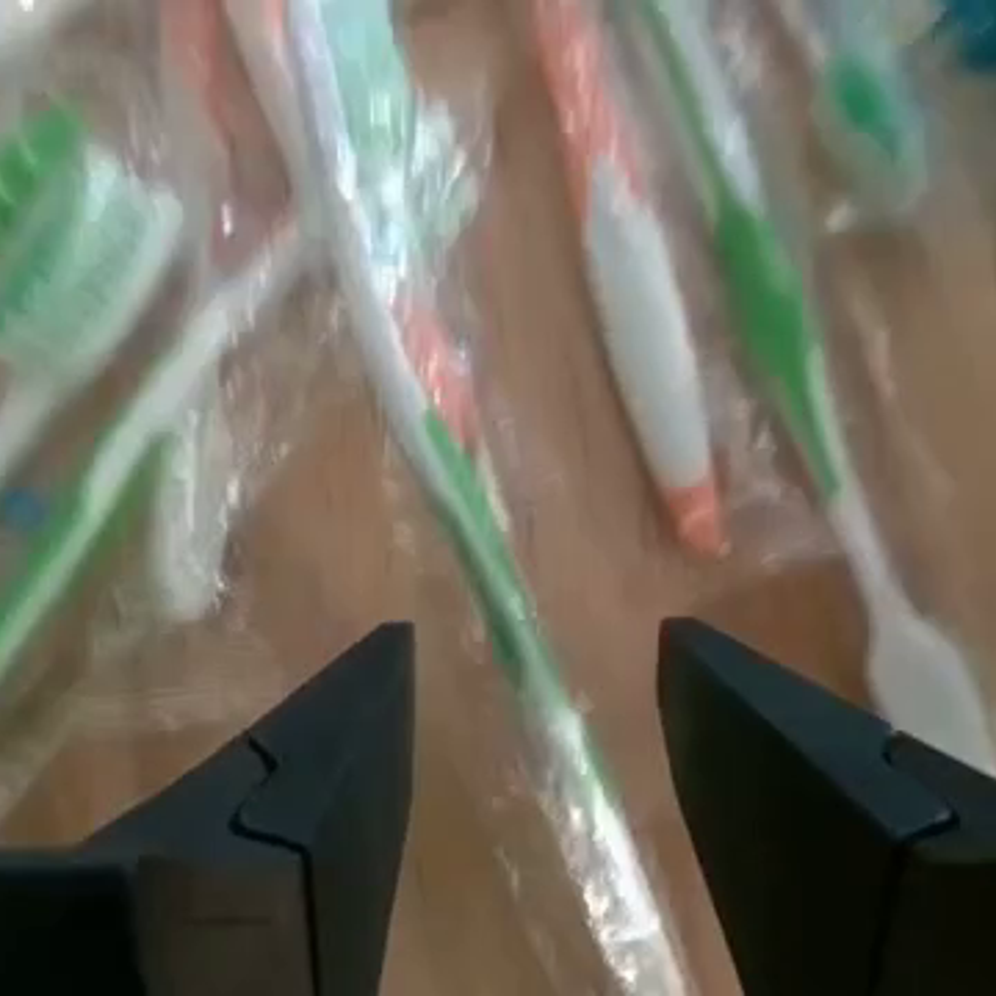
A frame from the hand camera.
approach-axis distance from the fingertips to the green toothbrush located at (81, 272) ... 24 mm
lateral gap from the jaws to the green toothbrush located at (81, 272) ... left by 61 mm
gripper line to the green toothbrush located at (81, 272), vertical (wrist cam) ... up by 42 mm
